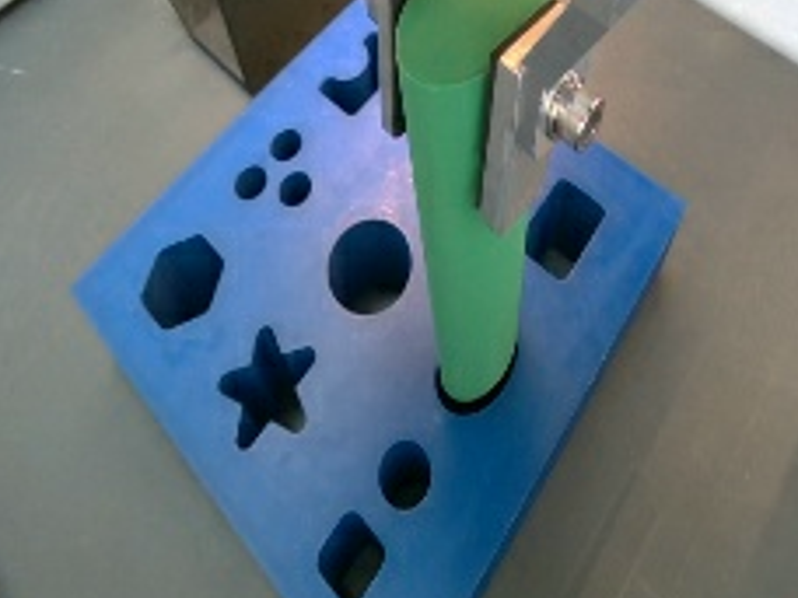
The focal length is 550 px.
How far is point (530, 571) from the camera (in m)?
0.263
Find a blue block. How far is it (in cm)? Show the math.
Position in the image: (295, 379)
Edges: (142, 219), (550, 464)
Apparent size = √((550 − 142)² + (464 − 219)²) = 476 px
Actual size ≈ 23.6 cm
Depth = focal length × actual size ÷ apparent size = 550 × 23.6 ÷ 476 = 27.3 cm
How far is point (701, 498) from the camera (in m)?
0.272
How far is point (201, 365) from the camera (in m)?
0.265
